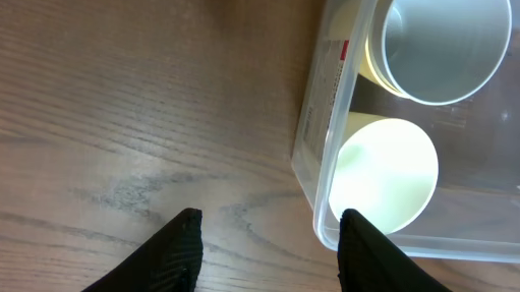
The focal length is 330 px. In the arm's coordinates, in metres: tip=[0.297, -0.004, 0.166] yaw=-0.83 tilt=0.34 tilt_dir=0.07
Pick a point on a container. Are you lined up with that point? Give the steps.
Container: at (505, 214)
Where the gripper would land: (216, 112)
Offset right in the picture ≈ 0.308 m
Offset up in the picture ≈ -0.122 m
Picture right, in the arm's axes = (cos(yaw), sin(yaw)) = (cos(-0.83), sin(-0.83)) = (0.675, -0.738)
Picture up, in the arm's axes = (-sin(yaw), cos(yaw)) = (0.738, 0.675)
Move = offset right × picture right + offset up × picture up = 0.308 × (0.675, -0.738) + (-0.122) × (0.738, 0.675) = (0.118, -0.310) m
New position = tip + move = (0.297, -0.004) + (0.118, -0.310) = (0.415, -0.314) m
Length of the move = √(0.118² + (-0.310)²) = 0.332 m
Lined up (within 0.02 m)? 0.332 ≥ 0.02, so no
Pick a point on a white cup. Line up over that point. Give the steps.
White cup: at (386, 175)
Where the gripper would land: (216, 112)
Offset right in the picture ≈ 0.100 m
Offset up in the picture ≈ -0.027 m
Picture right, in the arm's axes = (cos(yaw), sin(yaw)) = (cos(-0.83), sin(-0.83)) = (0.675, -0.738)
Picture up, in the arm's axes = (-sin(yaw), cos(yaw)) = (0.738, 0.675)
Move = offset right × picture right + offset up × picture up = 0.100 × (0.675, -0.738) + (-0.027) × (0.738, 0.675) = (0.048, -0.092) m
New position = tip + move = (0.297, -0.004) + (0.048, -0.092) = (0.345, -0.096) m
Length of the move = √(0.048² + (-0.092)²) = 0.104 m
Lined up before moving (within 0.02 m)? 0.104 ≥ 0.02, so no
